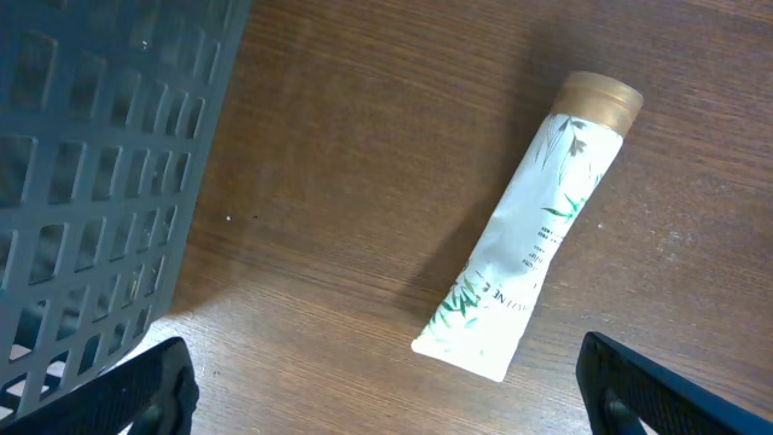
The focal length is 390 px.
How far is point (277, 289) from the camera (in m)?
0.307
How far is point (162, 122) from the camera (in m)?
0.222
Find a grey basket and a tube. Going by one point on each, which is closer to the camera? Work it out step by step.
Grey basket: pixel (116, 65), depth ≈ 17.3 cm
Tube: pixel (471, 336), depth ≈ 26.4 cm
Comparison: 17.3 < 26.4
Answer: grey basket
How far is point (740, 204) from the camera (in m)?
0.269
